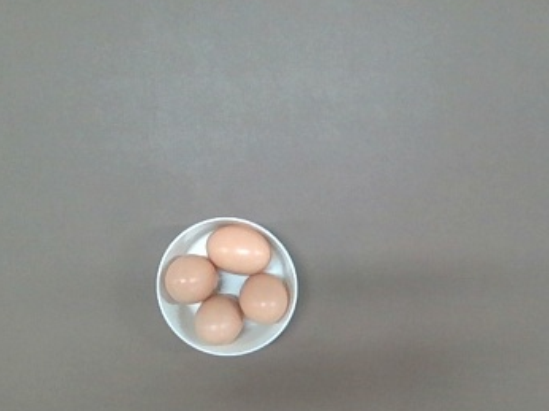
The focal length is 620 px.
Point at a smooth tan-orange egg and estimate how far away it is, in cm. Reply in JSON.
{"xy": [265, 294], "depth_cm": 52.0}
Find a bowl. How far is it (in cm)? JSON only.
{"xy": [180, 314], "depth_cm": 53.8}
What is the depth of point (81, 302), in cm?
57.0
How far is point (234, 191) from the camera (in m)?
0.554
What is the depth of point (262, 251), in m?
0.518
